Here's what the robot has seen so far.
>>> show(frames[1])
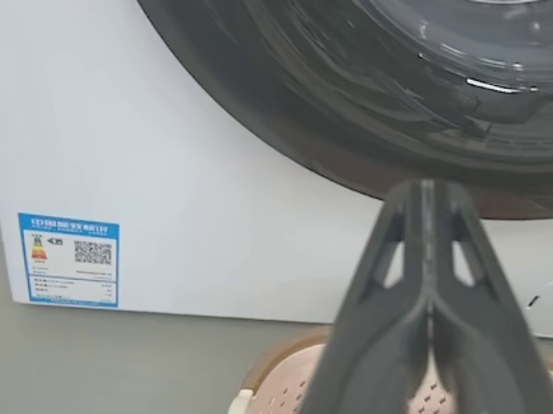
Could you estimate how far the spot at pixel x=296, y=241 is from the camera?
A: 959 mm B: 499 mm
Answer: B: 499 mm
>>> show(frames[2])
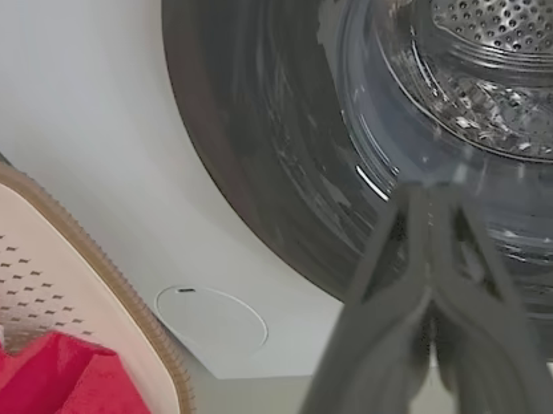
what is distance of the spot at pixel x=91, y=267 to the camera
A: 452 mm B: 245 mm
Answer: A: 452 mm
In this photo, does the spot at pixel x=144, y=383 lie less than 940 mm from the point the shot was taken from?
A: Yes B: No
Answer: A: Yes
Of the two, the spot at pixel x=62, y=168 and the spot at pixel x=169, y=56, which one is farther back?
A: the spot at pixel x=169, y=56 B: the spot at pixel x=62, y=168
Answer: B: the spot at pixel x=62, y=168
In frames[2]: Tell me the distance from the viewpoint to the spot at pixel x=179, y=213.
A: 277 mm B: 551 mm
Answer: B: 551 mm
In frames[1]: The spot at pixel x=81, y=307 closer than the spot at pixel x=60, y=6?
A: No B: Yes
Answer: A: No
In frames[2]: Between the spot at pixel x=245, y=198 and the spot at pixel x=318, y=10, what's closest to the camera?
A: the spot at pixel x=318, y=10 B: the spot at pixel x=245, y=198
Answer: A: the spot at pixel x=318, y=10
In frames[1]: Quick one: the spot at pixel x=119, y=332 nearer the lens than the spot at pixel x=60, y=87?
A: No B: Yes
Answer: A: No
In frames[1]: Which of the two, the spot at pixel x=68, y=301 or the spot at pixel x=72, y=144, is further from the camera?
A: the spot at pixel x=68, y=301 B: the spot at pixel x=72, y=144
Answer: A: the spot at pixel x=68, y=301
